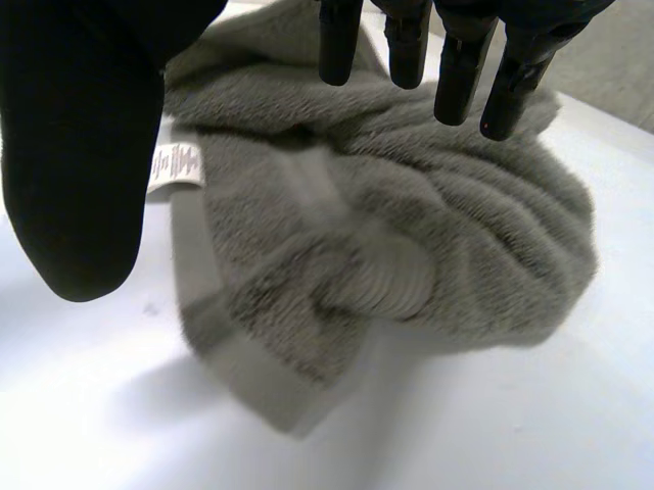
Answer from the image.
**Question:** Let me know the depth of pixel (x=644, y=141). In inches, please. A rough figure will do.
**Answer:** 22 in

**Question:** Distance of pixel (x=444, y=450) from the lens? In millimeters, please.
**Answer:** 196 mm

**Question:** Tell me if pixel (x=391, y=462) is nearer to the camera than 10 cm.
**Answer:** no

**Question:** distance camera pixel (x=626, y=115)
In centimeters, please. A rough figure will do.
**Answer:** 61 cm

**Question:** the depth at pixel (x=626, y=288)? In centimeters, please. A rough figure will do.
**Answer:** 28 cm

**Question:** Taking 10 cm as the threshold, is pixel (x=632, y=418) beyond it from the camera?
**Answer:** yes

